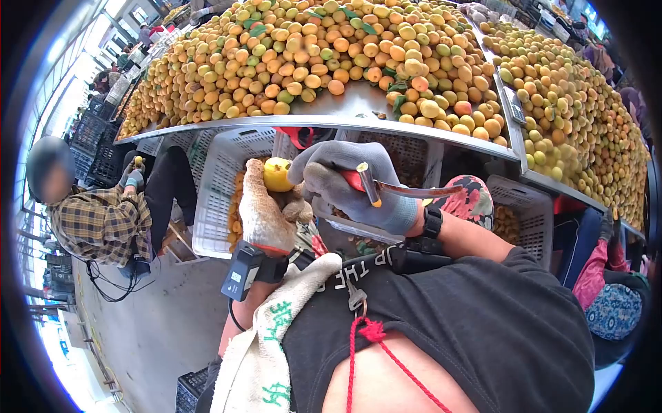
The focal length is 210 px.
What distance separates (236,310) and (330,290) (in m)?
0.14

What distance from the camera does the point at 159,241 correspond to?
65.0 centimetres

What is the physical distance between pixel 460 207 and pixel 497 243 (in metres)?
0.15

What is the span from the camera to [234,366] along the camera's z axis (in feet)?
0.42

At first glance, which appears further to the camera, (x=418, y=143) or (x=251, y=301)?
(x=418, y=143)

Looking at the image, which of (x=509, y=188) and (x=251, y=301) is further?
(x=509, y=188)

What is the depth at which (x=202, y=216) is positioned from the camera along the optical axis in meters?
0.75

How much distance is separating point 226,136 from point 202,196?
0.30 m

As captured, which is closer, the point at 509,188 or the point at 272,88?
the point at 272,88

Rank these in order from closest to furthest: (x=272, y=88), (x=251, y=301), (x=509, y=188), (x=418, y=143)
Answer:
(x=251, y=301), (x=272, y=88), (x=509, y=188), (x=418, y=143)

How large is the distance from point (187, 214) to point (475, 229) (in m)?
1.11

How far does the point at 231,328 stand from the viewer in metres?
0.25

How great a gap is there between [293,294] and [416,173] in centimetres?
79.3

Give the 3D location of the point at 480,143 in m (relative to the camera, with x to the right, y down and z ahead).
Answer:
(0.345, -0.162, 0.412)

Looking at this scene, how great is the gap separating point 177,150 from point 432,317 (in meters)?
1.05

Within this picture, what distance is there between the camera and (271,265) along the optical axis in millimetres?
251

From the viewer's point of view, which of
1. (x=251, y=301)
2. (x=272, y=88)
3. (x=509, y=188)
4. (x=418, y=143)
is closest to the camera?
(x=251, y=301)

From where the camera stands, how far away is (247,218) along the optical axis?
0.24 m

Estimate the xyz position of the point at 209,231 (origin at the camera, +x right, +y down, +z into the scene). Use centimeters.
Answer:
(-54.4, 9.2, 77.4)

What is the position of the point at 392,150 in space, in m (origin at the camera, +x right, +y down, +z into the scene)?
(0.256, -0.278, 0.947)

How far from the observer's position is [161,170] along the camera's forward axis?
653mm

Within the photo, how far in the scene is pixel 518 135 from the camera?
403 mm

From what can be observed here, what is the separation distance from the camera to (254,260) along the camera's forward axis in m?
0.21
